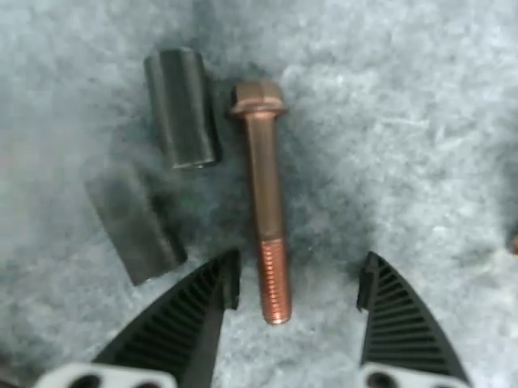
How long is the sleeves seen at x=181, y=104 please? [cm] 3.4
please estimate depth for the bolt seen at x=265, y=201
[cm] 11.0
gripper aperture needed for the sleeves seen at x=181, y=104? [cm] 1.8
